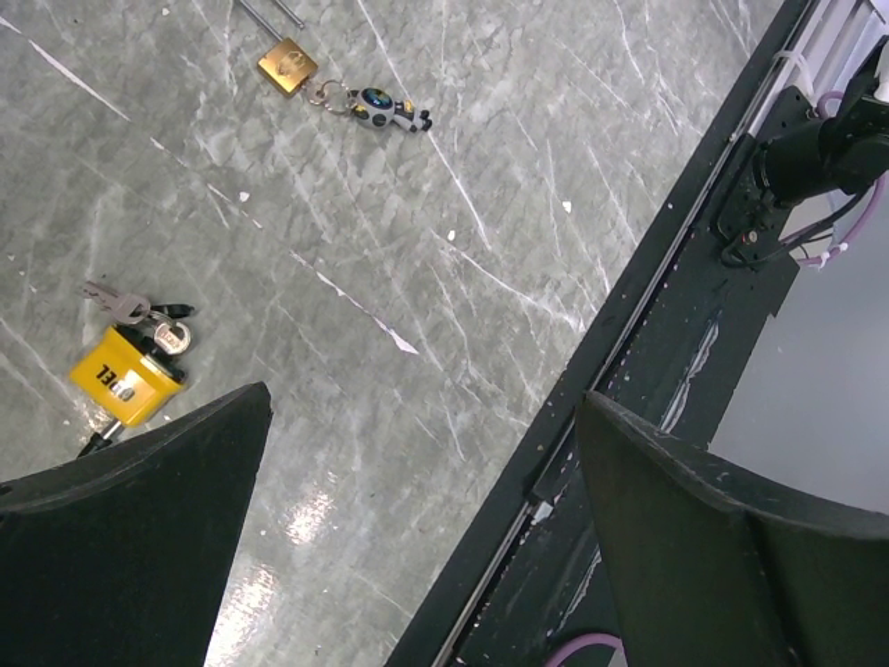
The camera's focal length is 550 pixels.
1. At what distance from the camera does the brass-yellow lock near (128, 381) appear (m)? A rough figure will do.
Approximately 0.29 meters
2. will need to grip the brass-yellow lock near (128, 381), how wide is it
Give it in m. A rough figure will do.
Approximately 0.05 meters
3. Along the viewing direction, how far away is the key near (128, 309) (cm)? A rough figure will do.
Approximately 29 centimeters
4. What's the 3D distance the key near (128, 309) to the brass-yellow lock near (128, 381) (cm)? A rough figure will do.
Approximately 4 centimeters
